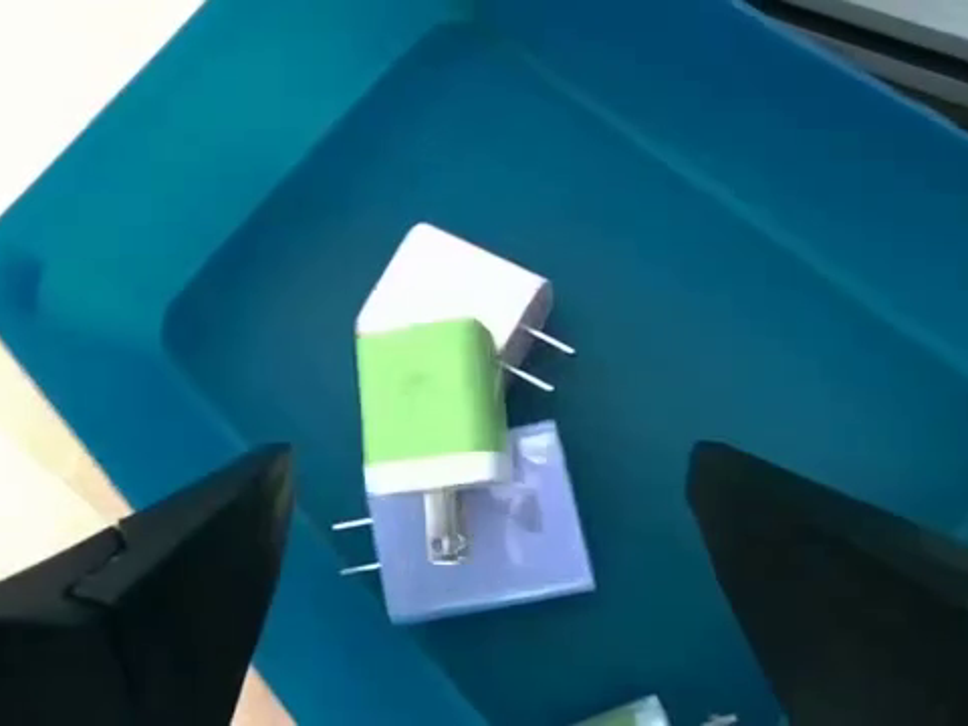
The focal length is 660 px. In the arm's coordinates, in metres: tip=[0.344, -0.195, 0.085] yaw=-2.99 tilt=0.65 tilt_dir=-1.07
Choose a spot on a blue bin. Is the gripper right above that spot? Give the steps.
Blue bin: at (811, 261)
Where the gripper would land: (541, 488)
Gap right in the picture ≈ 0.081 m
Gap up in the picture ≈ 0.068 m
Picture right, in the arm's axes = (cos(yaw), sin(yaw)) = (cos(-2.99), sin(-2.99)) = (-0.989, -0.151)
Picture up, in the arm's axes = (-sin(yaw), cos(yaw)) = (0.151, -0.989)
Move = gap right × picture right + gap up × picture up = 0.081 × (-0.989, -0.151) + 0.068 × (0.151, -0.989) = (-0.070, -0.079) m
Goal = tip + move = (0.344, -0.195) + (-0.070, -0.079) = (0.274, -0.274) m
Distance to move = √((-0.070)² + (-0.079)²) = 0.106 m
Lined up (within 0.02 m)? 0.106 ≥ 0.02, so no
